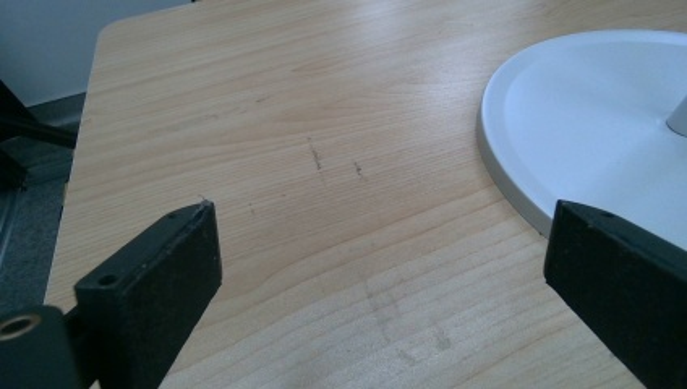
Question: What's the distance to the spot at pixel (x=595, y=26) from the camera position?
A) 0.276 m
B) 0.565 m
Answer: A

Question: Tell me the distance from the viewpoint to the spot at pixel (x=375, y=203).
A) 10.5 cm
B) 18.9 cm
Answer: B

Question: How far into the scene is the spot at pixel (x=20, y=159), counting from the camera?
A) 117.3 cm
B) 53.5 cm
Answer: A

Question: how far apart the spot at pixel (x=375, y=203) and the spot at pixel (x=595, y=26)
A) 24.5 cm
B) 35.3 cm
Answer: A

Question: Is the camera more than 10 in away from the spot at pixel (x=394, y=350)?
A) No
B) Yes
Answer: A

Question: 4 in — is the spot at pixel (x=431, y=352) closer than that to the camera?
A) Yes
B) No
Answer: B

